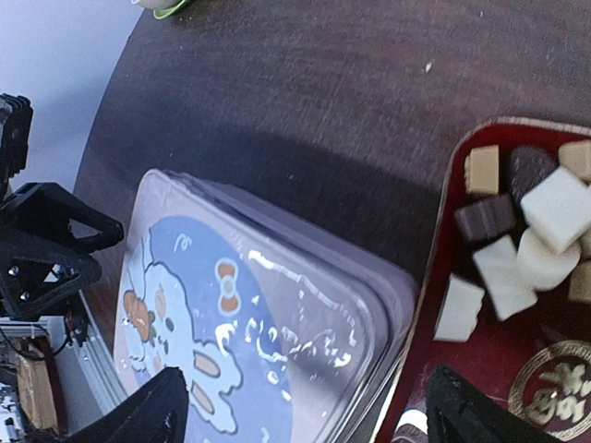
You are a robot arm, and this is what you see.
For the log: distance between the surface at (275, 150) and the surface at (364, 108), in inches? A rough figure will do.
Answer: 3 in
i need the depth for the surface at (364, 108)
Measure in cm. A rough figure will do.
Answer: 18 cm
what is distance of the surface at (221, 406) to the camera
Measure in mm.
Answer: 131 mm
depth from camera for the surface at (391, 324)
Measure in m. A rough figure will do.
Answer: 0.10 m
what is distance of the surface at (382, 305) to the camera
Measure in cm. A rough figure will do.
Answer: 10 cm
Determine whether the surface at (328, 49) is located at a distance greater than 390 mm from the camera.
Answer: No
